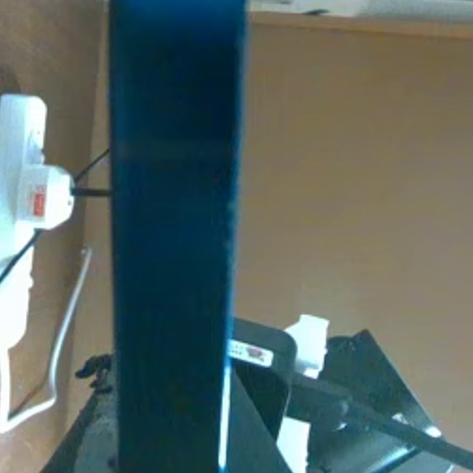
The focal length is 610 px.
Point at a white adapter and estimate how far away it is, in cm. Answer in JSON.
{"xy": [32, 183], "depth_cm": 47.5}
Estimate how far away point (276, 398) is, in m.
0.198
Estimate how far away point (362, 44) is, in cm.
89.5
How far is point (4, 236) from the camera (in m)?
0.486
